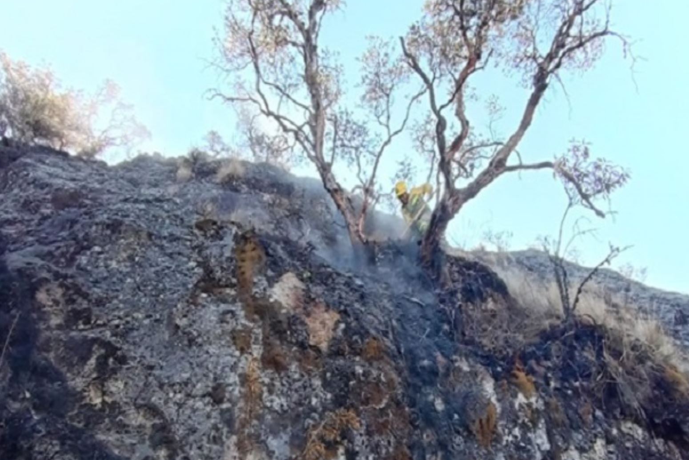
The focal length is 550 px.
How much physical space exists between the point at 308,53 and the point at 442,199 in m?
3.73

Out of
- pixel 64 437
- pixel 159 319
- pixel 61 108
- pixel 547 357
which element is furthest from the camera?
pixel 61 108

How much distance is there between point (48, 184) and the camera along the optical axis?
654 centimetres

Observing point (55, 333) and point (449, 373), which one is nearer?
point (55, 333)

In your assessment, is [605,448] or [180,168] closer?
[605,448]

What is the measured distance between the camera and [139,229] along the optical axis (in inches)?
219

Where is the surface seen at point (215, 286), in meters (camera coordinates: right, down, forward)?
(-1.20, 0.53, 5.16)

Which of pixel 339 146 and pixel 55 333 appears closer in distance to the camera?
pixel 55 333

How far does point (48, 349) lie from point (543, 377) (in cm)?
466

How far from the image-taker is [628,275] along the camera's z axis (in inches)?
468

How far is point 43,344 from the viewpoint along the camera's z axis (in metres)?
4.35

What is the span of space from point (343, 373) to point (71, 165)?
5327 mm

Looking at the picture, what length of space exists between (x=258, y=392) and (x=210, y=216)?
8.57ft

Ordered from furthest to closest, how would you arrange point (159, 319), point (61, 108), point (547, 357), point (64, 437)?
point (61, 108) > point (547, 357) > point (159, 319) > point (64, 437)

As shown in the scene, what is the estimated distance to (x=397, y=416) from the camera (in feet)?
15.7

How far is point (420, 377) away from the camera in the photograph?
212 inches

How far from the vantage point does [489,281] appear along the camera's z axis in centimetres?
734

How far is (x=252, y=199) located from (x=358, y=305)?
14.5ft

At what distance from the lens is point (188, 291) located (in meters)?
5.05

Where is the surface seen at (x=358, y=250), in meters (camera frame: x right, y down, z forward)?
(0.22, 0.30, 8.25)

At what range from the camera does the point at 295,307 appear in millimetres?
5282

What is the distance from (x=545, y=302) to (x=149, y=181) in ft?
21.4

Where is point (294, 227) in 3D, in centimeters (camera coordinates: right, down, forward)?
(-83, -5, 912)
